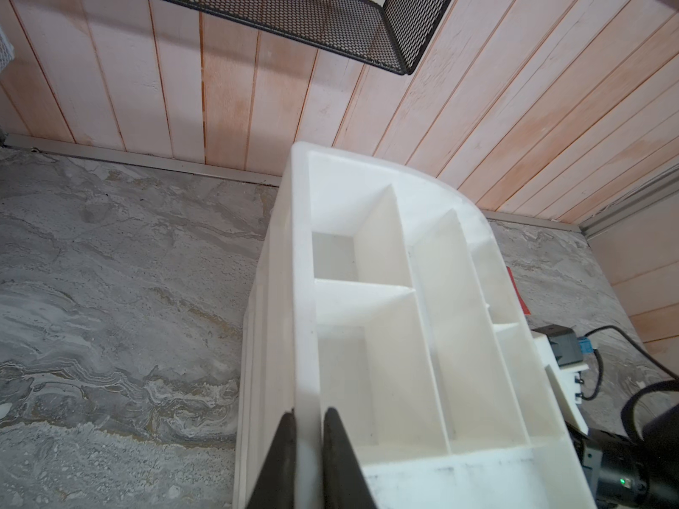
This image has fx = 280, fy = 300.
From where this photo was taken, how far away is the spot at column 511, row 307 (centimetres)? 20.9cm
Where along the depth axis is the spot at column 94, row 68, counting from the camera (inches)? 12.7in
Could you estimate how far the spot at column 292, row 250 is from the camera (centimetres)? 11.9cm
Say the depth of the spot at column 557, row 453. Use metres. 0.173m
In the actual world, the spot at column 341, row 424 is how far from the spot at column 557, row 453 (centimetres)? 16.2cm
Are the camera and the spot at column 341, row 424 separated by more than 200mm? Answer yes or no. no
